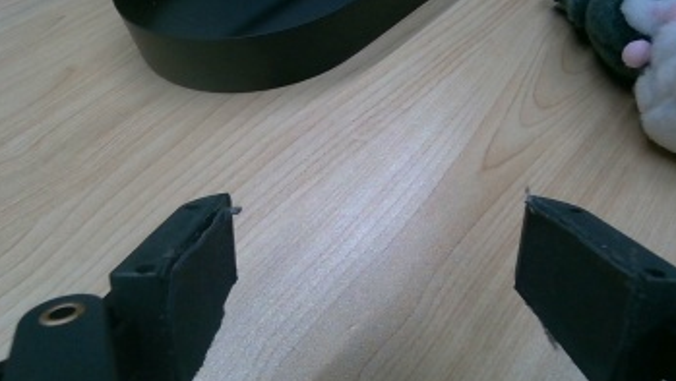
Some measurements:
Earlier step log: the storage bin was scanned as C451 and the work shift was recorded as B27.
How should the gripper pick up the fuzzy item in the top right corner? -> Close on it gently, since it looks soft and could be squashed or pulled apart.
What depth does the camera see the tray near column 246, row 53 at? -> Roughly 19.6 cm.
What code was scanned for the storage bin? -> C451
Would you say the surface at column 514, row 157 sits under 40 cm away from the camera? Return a boolean. -> True
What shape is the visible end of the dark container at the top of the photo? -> It has a smoothly rounded end with a low, upright wall.
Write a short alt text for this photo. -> A wrist camera view of an open gripper above a wood-grain surface, with other items partly in view at the top edge and right corner.
